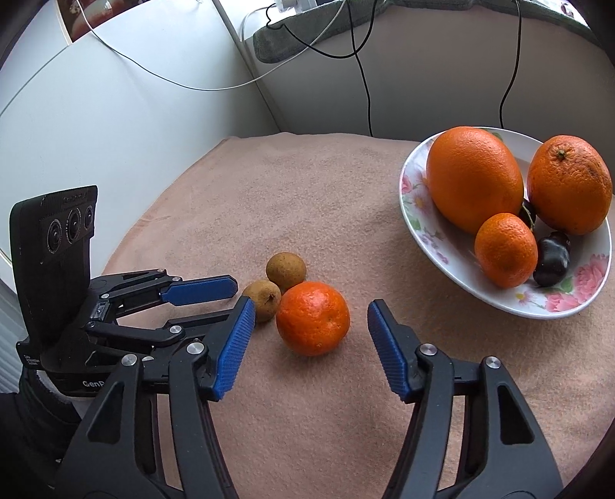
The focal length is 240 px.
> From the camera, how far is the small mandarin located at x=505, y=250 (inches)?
3.1 in, roughly.
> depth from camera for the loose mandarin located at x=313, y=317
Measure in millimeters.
About 111 mm.
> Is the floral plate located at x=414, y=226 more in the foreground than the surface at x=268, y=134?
yes
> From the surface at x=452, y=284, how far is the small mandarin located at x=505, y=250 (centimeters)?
About 5.2 cm, straight-line.
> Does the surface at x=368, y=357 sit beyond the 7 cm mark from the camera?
yes
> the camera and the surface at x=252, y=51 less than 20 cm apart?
no
